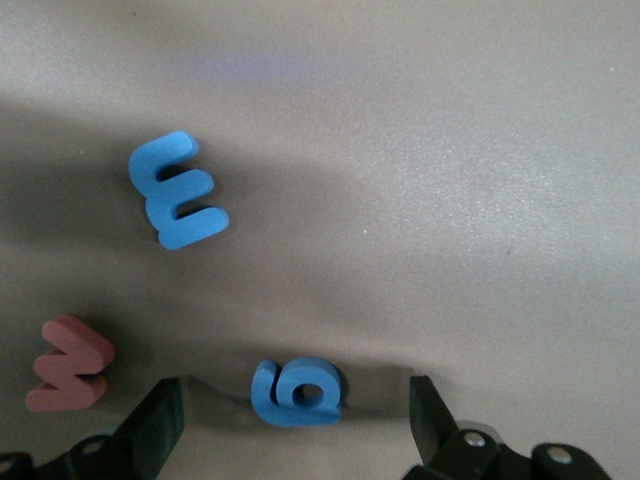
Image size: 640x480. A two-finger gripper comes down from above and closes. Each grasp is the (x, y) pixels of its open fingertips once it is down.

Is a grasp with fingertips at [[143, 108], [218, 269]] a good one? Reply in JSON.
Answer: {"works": true}

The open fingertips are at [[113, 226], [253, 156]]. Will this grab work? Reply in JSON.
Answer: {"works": true}

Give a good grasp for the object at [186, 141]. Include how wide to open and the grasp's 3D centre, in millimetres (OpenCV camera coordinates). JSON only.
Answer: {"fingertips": [[120, 216], [242, 165]], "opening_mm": 47, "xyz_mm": [-50, -18, 137]}

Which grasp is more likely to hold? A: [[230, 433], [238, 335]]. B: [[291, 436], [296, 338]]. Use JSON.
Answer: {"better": "B", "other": "slips"}

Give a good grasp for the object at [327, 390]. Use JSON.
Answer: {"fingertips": [[297, 332], [298, 442]]}

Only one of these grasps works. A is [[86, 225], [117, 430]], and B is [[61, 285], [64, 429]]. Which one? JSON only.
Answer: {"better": "B", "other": "slips"}

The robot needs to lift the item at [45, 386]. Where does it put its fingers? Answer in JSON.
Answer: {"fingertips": [[6, 362], [143, 377]]}

